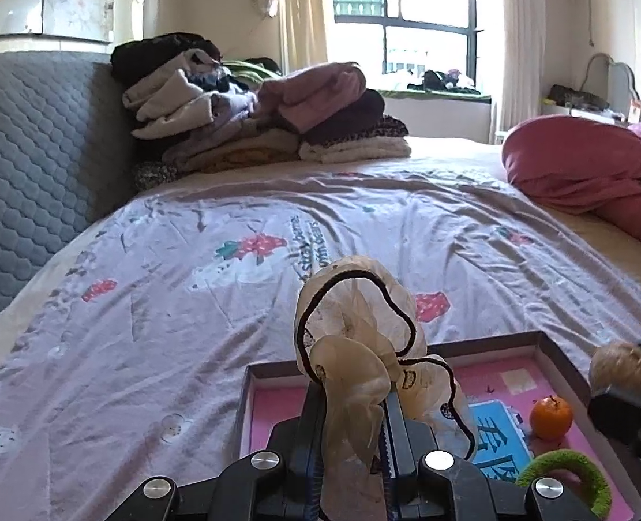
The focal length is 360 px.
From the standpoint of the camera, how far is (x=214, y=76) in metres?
1.190

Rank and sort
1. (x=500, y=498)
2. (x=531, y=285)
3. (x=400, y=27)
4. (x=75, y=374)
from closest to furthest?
(x=500, y=498) → (x=75, y=374) → (x=531, y=285) → (x=400, y=27)

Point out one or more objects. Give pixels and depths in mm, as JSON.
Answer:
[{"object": "pink-lined tray", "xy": [561, 360], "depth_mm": 274}]

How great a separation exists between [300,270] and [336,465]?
411 mm

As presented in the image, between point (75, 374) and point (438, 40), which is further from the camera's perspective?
point (438, 40)

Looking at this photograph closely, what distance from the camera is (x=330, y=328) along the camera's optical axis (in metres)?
0.106

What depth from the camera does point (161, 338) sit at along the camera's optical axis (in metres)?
0.382

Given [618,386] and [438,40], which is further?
[438,40]

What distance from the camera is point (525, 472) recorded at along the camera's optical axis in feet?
0.611

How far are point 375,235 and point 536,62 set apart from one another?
9.350 feet

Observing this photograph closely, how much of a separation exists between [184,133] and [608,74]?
335.5 centimetres

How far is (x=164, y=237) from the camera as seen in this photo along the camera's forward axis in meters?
0.629

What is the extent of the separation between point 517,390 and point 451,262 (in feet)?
0.805

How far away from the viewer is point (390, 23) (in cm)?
279.8

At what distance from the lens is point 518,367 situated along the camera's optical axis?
30.0cm

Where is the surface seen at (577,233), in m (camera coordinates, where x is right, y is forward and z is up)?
(0.508, 0.576, 0.069)

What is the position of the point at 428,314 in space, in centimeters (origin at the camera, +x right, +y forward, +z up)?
(12.7, 40.2, -6.2)

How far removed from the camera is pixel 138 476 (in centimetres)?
22.2
